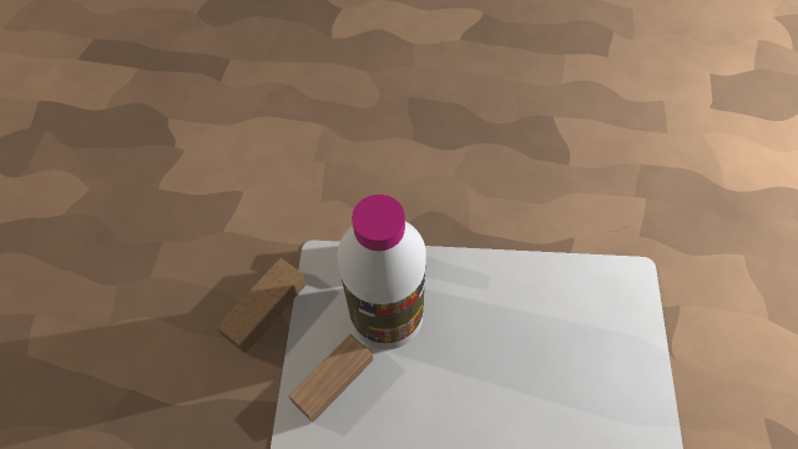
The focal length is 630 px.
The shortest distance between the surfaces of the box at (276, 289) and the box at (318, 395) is 0.052 metres.
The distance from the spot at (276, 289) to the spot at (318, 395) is 0.087 metres.
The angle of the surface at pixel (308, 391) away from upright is 90°.
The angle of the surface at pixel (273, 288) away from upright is 90°.
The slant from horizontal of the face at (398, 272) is 64°.
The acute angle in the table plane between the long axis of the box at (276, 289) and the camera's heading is 38°.
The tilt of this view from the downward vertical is 29°.
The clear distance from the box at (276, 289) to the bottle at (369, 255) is 0.041 metres.
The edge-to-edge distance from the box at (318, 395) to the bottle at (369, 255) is 0.005 metres.
